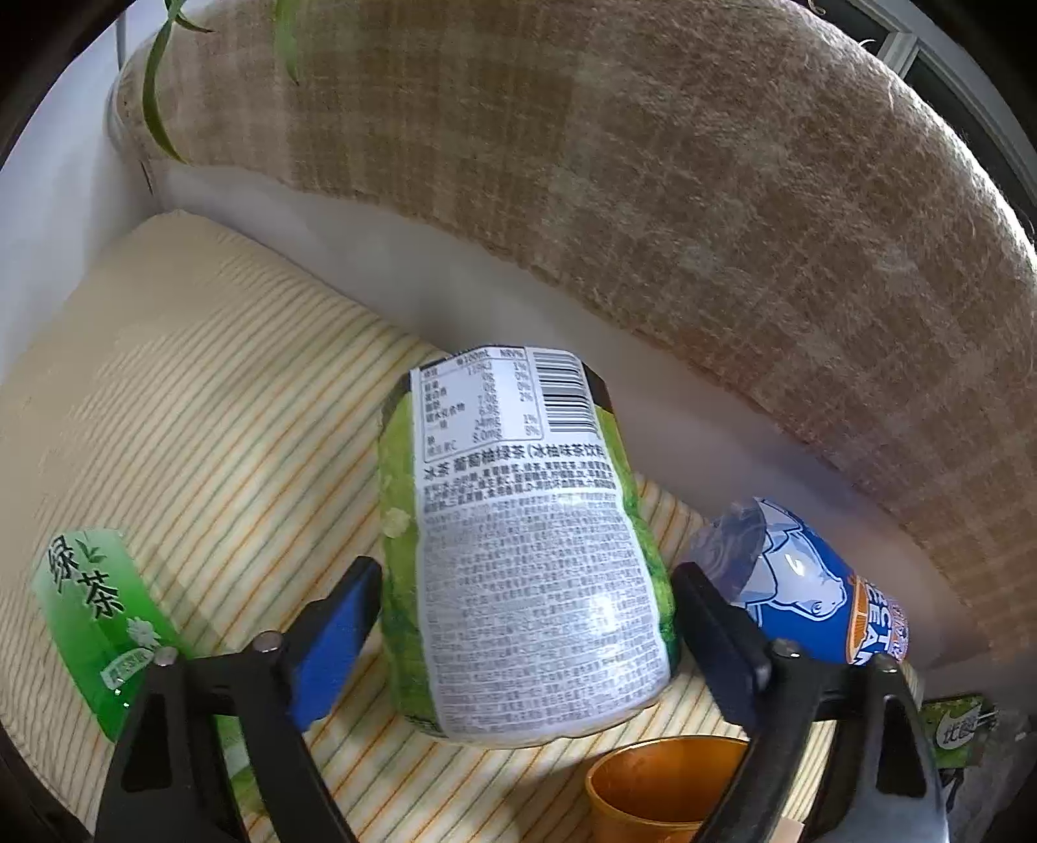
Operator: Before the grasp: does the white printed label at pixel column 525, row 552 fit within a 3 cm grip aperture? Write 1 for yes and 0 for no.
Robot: 0
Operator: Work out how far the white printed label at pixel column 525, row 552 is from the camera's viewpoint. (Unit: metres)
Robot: 0.080
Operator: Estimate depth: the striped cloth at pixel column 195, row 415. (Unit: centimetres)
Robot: 15.0
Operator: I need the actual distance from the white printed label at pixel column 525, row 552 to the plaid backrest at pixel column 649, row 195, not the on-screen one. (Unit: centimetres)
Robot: 9.9
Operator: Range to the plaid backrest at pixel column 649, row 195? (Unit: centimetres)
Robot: 9.3
